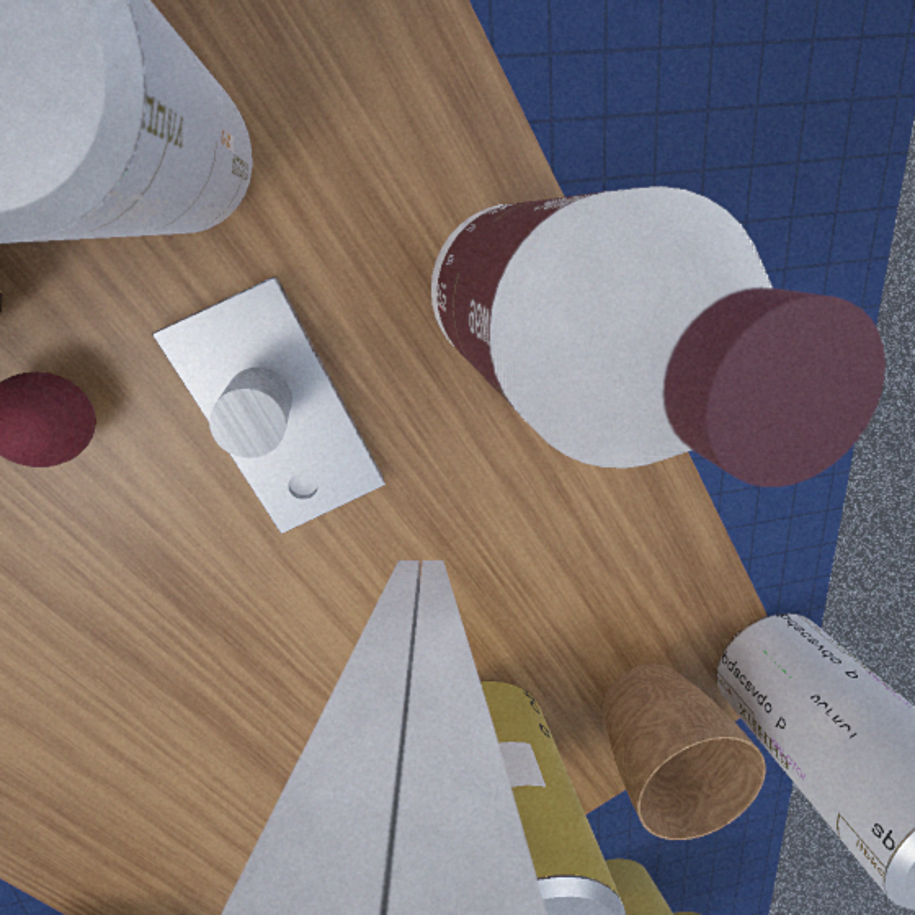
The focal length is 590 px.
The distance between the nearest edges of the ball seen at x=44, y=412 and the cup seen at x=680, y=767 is 27.4 cm.
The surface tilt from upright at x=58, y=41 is 90°.
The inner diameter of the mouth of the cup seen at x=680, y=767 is 6.4 cm.
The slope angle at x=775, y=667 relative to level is 90°.
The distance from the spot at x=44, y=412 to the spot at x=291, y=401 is 8.0 cm.
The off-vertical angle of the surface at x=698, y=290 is 30°.
